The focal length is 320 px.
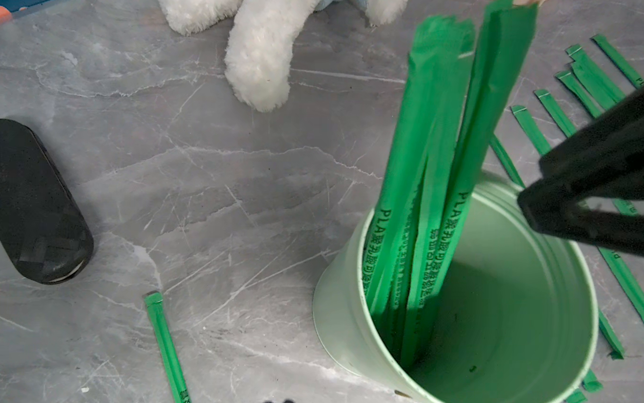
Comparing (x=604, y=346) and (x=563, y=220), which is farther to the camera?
(x=604, y=346)

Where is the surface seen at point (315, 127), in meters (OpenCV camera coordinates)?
(-0.010, -0.071, 0.345)

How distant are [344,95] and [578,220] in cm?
28.6

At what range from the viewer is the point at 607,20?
17.78 inches

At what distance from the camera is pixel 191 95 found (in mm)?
341

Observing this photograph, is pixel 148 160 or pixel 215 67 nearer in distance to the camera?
pixel 148 160

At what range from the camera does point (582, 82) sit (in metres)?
0.408

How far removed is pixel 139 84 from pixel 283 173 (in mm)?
184

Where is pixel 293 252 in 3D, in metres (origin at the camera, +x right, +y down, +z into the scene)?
(-0.028, 0.044, 0.293)

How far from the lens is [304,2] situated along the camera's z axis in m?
0.319

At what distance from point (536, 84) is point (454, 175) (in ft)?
1.083

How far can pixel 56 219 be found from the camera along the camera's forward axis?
0.798 feet

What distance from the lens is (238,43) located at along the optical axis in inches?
11.80

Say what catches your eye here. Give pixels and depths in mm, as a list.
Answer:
- black oblong case (27,201): 241 mm

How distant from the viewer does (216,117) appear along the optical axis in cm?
33.5

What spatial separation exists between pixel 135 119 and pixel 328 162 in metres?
0.205

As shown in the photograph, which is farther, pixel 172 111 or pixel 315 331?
pixel 172 111

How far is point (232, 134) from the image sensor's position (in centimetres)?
33.0
